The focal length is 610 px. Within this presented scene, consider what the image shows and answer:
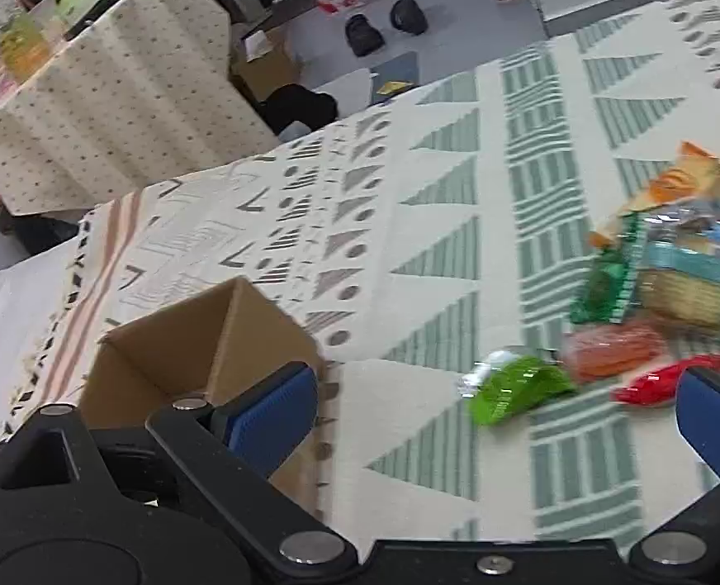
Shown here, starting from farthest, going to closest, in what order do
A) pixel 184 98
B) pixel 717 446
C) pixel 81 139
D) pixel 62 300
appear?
pixel 184 98, pixel 81 139, pixel 62 300, pixel 717 446

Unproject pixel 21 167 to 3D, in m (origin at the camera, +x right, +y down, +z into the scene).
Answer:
(-0.582, -0.185, 0.915)

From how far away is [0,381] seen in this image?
0.77m

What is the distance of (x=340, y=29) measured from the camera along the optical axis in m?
2.33

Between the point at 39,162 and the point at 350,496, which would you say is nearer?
the point at 350,496

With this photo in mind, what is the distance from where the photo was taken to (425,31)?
192.5 cm

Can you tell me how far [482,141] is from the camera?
53.1 centimetres

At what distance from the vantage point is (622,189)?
0.40 metres

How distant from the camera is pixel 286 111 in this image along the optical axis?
169.7 centimetres

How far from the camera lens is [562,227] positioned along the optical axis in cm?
40.8

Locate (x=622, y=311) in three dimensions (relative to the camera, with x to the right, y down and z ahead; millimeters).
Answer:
(134, 12, 299)

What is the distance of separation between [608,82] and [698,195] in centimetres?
20.0

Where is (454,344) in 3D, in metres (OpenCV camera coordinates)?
(0.059, 0.034, 0.390)

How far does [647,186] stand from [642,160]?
0.06m

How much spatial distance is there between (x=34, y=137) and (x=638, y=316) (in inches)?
36.16

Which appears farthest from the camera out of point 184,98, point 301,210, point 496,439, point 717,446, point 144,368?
point 184,98

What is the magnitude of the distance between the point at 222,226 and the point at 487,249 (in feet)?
1.19

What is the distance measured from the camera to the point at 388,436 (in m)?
0.37

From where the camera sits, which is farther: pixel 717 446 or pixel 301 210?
pixel 301 210

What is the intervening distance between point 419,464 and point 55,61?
0.83 m

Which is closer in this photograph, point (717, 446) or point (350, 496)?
point (717, 446)

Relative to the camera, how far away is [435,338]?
402 mm

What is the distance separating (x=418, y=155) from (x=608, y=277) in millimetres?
289
